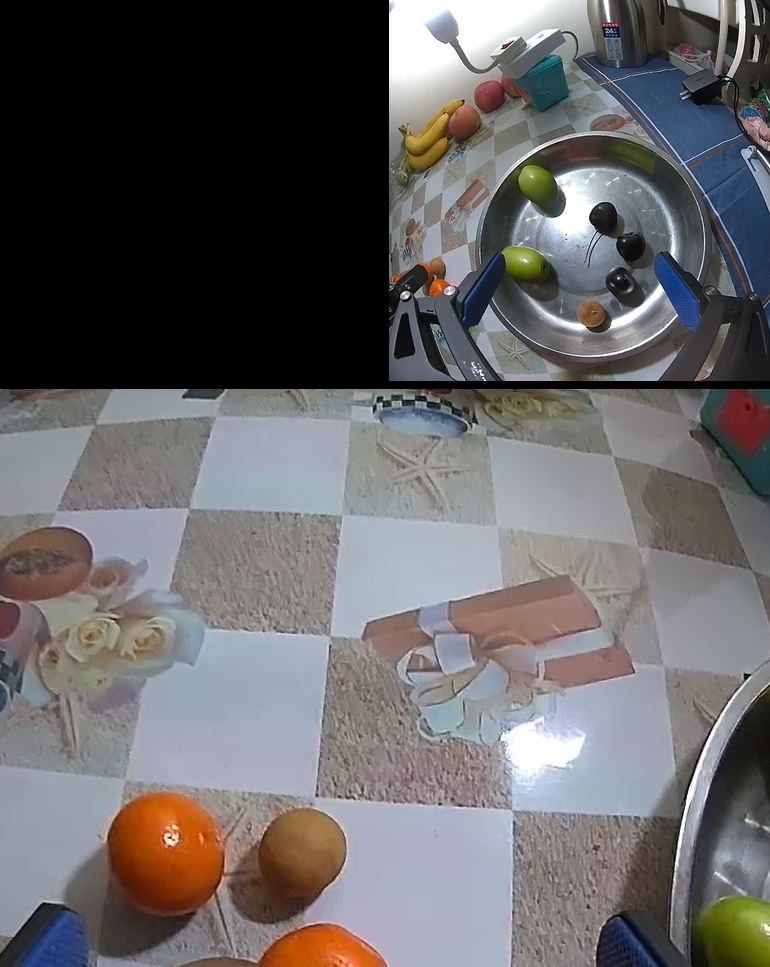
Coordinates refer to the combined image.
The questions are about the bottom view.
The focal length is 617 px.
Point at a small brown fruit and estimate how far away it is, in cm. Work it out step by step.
Location: (303, 854)
Opposite edges: (268, 886), (334, 819)
Apparent size = √((334 - 268)² + (886 - 819)²) = 94 px
Actual size ≈ 2.8 cm
Distance from the camera = focal length · actual size / apparent size = 617 · 2.8 / 94 = 18.4 cm
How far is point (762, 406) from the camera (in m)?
0.235
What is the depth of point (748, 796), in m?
0.200
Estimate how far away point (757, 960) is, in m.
0.151
